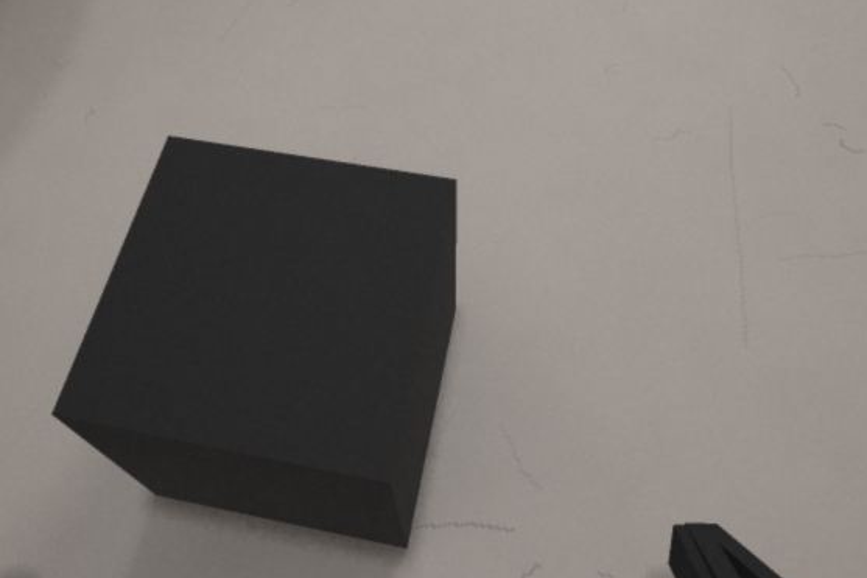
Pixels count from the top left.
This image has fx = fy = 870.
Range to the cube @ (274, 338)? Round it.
11 cm
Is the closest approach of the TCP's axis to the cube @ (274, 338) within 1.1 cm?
No
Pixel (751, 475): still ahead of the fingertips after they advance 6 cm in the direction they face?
No
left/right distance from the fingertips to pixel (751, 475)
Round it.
7 cm right
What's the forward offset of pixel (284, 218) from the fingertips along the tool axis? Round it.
2 cm
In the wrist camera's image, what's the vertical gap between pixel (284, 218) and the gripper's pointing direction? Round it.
4 cm up
